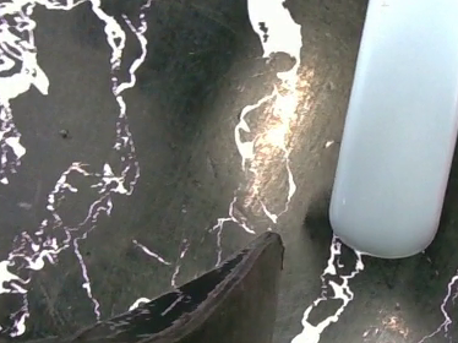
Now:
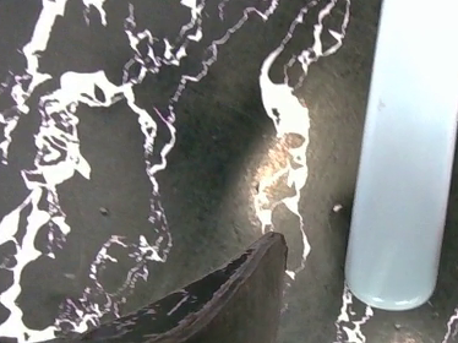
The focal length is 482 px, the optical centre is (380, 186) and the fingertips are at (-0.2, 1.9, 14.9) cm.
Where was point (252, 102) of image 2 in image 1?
[236, 13]
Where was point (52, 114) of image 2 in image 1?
[4, 16]
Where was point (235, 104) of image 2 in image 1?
[217, 15]
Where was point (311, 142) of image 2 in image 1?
[302, 65]
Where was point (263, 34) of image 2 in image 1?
out of view
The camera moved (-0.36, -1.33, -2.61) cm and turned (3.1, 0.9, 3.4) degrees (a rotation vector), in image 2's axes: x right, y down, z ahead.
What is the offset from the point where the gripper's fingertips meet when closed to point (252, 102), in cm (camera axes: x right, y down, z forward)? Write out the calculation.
Match in image 1: (236, 13)
Lens distortion: small
Without the rotation = (236, 13) rotated by (-3.1, -0.9, -3.4) degrees = (221, 50)
Disparity in y = 50 − 102 = -52 px
Pixels from centre = 50 − 186 = -136 px
Depth = (focal length × move down − pixels from centre × move ahead) ÷ disparity = (482 × (-1.33) − (-136) × (-2.61)) ÷ (-52) = (-641.06 − 354.96) ÷ (-52) = -996.02 ÷ (-52) = 19.2 cm
Right of the camera = (x − centre x) × depth ÷ focal length = (252 − 380) × 19.2 ÷ 482 = -5.1 cm
Down from the camera = (y − centre y) × depth ÷ focal length = (102 − 186) × 19.2 ÷ 482 = -3.3 cm
From the fingertips = (right, down, depth) − fingertips = (-5.1, -3.3, 19.2) − (-0.2, 1.9, 14.9) = (-4.9, -5.2, 4.3) cm
Would the fingertips close on that exact spot? no
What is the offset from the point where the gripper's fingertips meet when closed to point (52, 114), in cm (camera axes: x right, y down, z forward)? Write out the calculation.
Match in image 1: (4, 16)
Lens distortion: small
Without the rotation = (4, 16) rotated by (-3.1, -0.9, -3.4) degrees = (-11, 65)
Disparity in x = -11 − 52 = -63 px
Pixels from centre = -11 − 380 = -391 px
Depth = (focal length × move right − pixels from centre × move ahead) ÷ disparity = (482 × (-0.36) − (-391) × (-2.61)) ÷ (-63) = (-173.52 − 1020.51) ÷ (-63) = -1194.03 ÷ (-63) = 19.0 cm
Right of the camera ≈ -13.2 cm
Down from the camera ≈ -2.9 cm
From the fingertips = (right, down, depth) − fingertips = (-13.2, -2.9, 19.0) − (-0.2, 1.9, 14.9) = (-13.0, -4.8, 4.1) cm
Would the fingertips close on that exact spot? no
